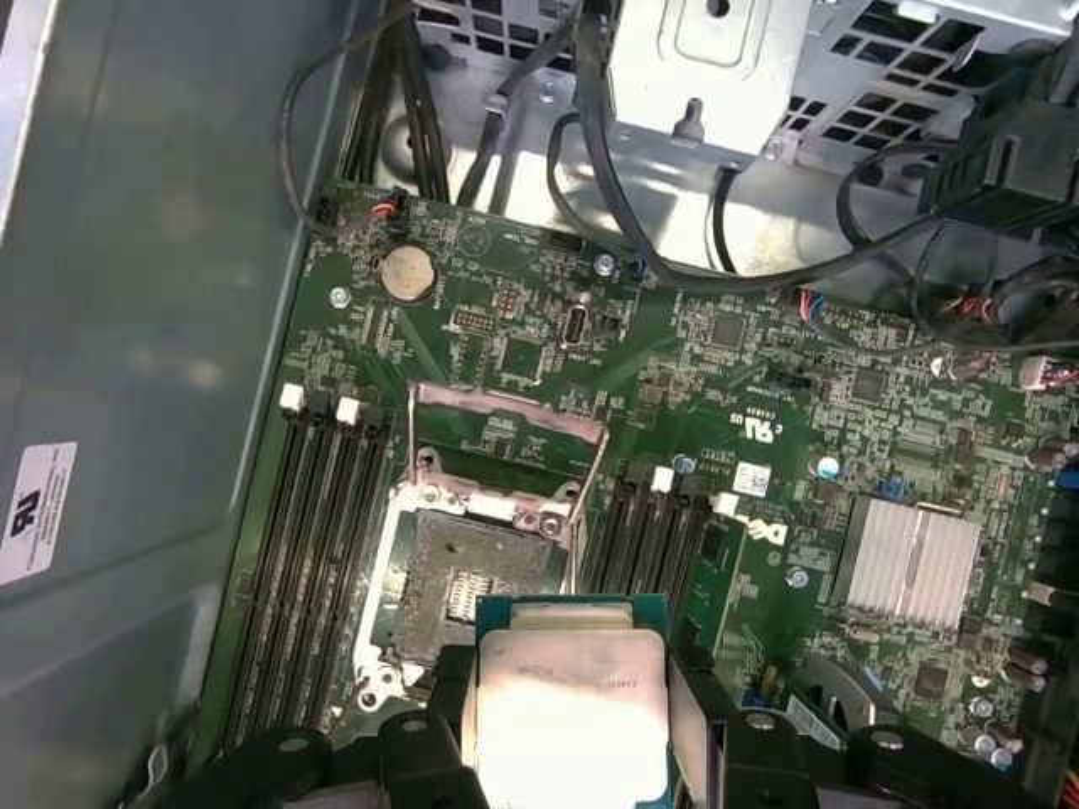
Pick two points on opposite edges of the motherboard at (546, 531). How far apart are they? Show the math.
Physical size ≈ 30.5 cm
Edge pixels: (256, 466), (1027, 640)
Size in pixels = √((1027 - 256)² + (640 - 466)²) = 790 px
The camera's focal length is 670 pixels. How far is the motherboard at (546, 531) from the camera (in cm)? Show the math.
Depth = focal length × physical size / size in pixels = 670 × 30.5 / 790 = 25.9 cm
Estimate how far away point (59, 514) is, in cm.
15.1
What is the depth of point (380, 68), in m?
0.27
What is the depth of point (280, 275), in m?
0.24
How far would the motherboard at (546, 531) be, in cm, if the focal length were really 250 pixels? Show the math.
Depth = focal length × physical size / size in pixels = 250 × 30.5 / 790 = 9.7 cm
